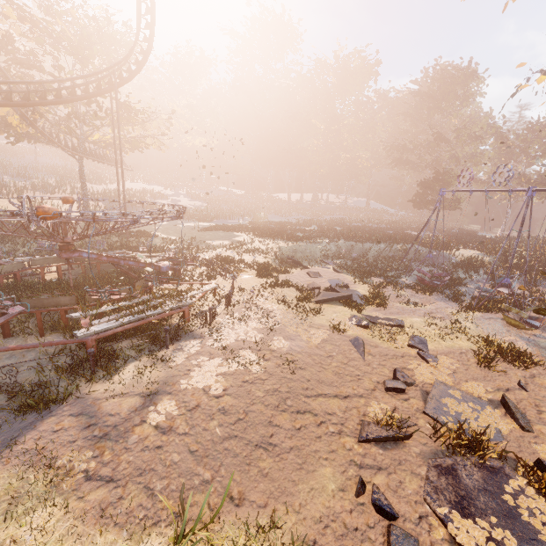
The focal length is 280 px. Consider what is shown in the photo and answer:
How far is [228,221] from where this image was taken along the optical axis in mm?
41573

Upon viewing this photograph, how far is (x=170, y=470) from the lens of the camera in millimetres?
5155

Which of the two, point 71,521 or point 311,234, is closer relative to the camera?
point 71,521

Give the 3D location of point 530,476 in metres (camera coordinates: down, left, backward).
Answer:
(4.07, -5.15, -5.58)

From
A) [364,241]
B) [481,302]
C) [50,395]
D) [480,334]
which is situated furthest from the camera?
[364,241]

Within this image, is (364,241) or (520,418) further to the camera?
(364,241)

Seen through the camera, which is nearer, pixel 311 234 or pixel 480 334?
pixel 480 334

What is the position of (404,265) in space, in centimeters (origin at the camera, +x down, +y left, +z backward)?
(-60, -1109, -2348)

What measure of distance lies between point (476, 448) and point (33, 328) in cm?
1369

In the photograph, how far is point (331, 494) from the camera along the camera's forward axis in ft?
16.7

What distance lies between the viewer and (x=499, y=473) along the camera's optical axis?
216 inches

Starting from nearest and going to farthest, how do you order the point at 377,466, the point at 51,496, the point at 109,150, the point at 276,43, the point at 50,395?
the point at 51,496 → the point at 377,466 → the point at 50,395 → the point at 109,150 → the point at 276,43

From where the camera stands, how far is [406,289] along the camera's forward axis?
1719 cm

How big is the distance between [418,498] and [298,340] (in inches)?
215

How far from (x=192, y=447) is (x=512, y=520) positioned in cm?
569

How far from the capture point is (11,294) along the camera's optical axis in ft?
40.8

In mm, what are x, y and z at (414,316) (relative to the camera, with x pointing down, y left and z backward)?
(2067, -6691, -13205)

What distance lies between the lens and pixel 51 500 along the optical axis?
4589mm

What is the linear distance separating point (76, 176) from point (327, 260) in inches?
1865

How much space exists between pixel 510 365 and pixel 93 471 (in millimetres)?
12200

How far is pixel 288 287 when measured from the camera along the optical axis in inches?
603

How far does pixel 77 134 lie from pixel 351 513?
1490 inches

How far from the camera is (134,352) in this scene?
852cm
